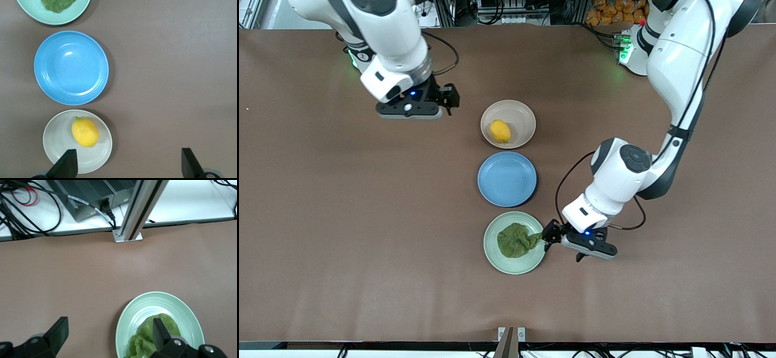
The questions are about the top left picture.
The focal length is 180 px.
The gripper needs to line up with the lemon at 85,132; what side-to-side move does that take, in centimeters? Relative to the jaws, the side-to-side position of the lemon at 85,132 is 13.2 cm left.
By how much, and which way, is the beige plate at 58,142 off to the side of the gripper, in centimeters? Measured sideways from the fingers, the position of the beige plate at 58,142 is 23.3 cm left.
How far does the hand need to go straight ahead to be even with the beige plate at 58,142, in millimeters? Along the gripper's pointing direction, the beige plate at 58,142 lies ahead of the fingertips by 346 mm.
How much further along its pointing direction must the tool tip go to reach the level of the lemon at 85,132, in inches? The approach-axis offset between the TCP and the lemon at 85,132 is 11.4 in.
